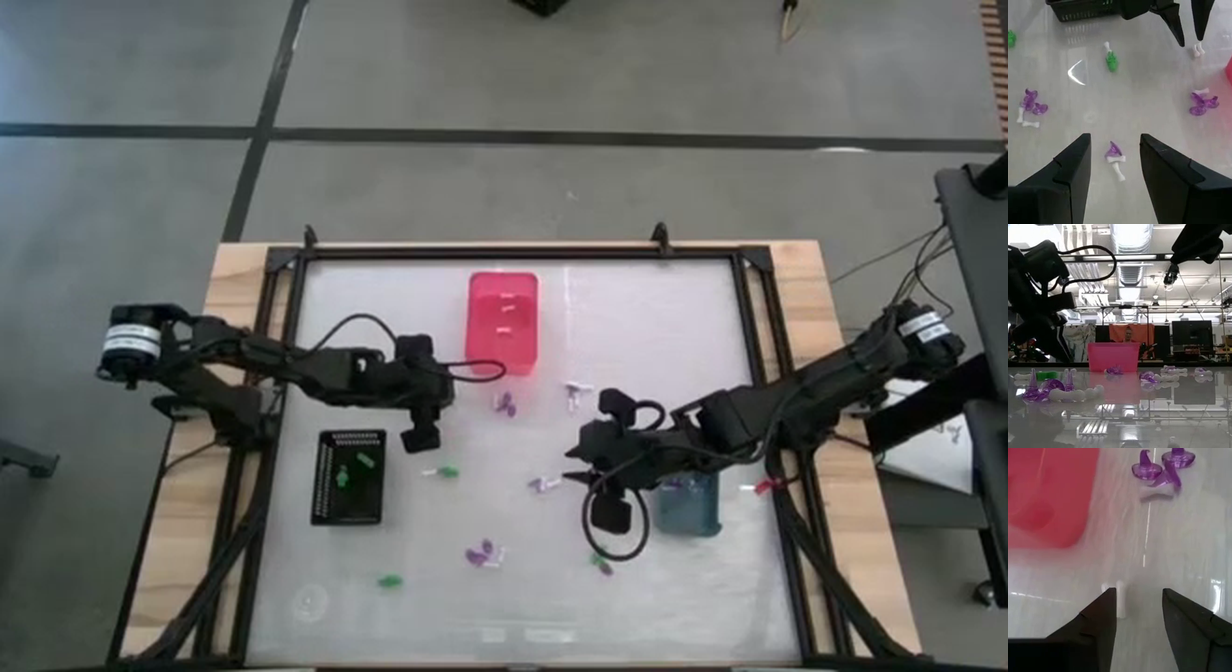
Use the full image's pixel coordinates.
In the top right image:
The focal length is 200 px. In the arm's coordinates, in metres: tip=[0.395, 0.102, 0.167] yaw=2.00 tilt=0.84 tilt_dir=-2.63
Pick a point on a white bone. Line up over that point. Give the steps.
White bone: at (1118, 170)
Spot straight below the gripper: (1121, 186)
Gap right in the image ≈ -0.003 m
Gap up in the image ≈ 0.019 m
Image right, in the arm's axes = (cos(yaw), sin(yaw)) = (cos(2.00), sin(2.00)) = (-0.416, 0.909)
Image up, in the arm's axes = (-sin(yaw), cos(yaw)) = (-0.909, -0.416)
Move = gap right × image right + gap up × image up = -0.003 × (-0.416, 0.909) + 0.019 × (-0.909, -0.416) = (-0.016, -0.011) m
Target = tip + move = (0.395, 0.102) + (-0.016, -0.011) = (0.379, 0.091) m
Length of the move = √((-0.016)² + (-0.011)²) = 0.019 m
Lined up before moving (within 0.02 m)? 0.019 < 0.02, so yes
